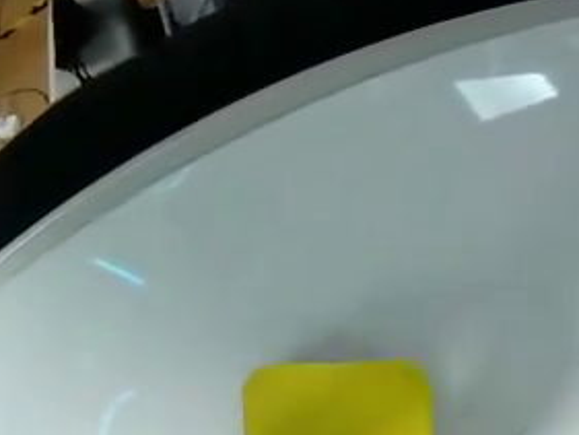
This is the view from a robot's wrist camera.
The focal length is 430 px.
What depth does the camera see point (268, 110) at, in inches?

~6.5 in

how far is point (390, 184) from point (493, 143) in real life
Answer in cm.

~4.2 cm

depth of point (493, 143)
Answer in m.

~0.145 m

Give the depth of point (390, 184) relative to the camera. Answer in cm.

~14.6 cm

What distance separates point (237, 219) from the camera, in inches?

~5.9 in

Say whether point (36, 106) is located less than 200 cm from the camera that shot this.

yes

